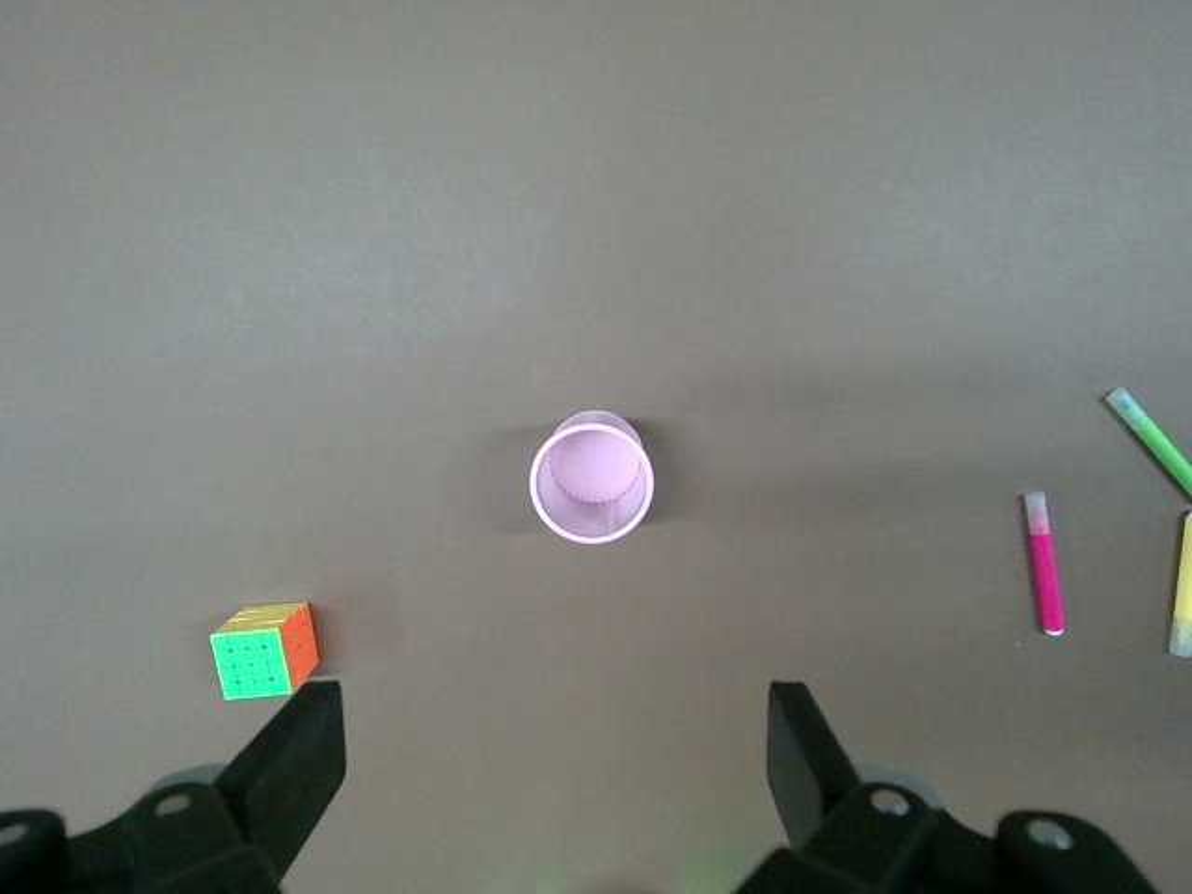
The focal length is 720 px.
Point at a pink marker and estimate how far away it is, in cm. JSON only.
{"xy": [1036, 503], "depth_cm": 62.2}
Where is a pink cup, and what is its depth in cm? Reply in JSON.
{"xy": [589, 474], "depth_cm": 61.7}
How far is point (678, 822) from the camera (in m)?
0.69
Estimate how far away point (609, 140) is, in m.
0.57
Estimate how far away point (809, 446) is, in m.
0.62
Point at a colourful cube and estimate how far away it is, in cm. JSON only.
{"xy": [267, 652], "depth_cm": 60.0}
